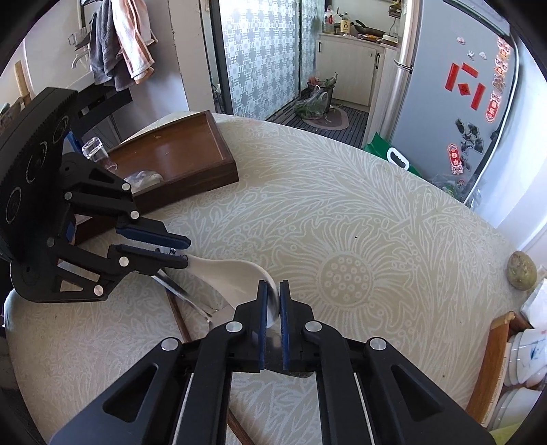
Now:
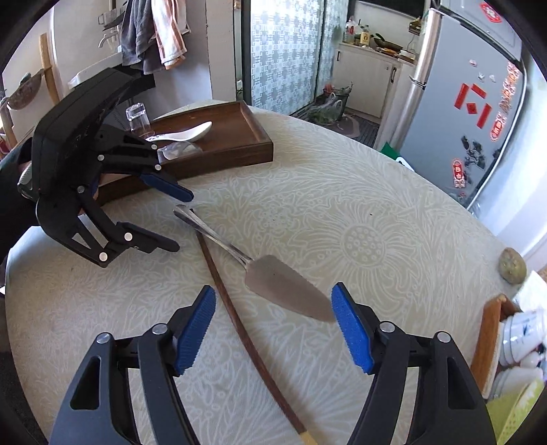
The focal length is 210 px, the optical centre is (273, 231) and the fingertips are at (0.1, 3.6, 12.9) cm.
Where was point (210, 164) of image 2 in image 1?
[169, 194]
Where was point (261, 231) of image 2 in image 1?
[224, 274]
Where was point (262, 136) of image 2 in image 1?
[225, 152]
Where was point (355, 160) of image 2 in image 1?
[336, 166]
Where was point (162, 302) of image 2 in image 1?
[133, 356]
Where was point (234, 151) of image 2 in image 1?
[193, 176]
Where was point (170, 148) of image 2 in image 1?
[134, 178]
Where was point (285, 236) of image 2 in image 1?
[251, 278]
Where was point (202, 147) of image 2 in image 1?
[162, 175]
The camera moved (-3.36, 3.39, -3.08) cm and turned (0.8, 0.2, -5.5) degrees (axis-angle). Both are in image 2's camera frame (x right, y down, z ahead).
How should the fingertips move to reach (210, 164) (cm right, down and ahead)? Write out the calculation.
Same point in image 1: (169, 194)
Lens distortion: too large to triangulate
Depth ≈ 23.8 cm
Right of the camera ≈ -7.6 cm
Down from the camera ≈ -8.1 cm
Offset = (right, down, depth) - fingertips = (-7.6, -8.1, 23.8) - (0.1, 3.6, 12.9) = (-7.7, -11.7, 10.9) cm
Between the fingers? no
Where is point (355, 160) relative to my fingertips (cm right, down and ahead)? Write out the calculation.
Same point in image 1: (336, 166)
Lens distortion: too large to triangulate
Depth ≈ 27.6 cm
Right of the camera ≈ 11.9 cm
Down from the camera ≈ -10.2 cm
Offset = (right, down, depth) - fingertips = (11.9, -10.2, 27.6) - (0.1, 3.6, 12.9) = (11.8, -13.8, 14.7) cm
Between the fingers? no
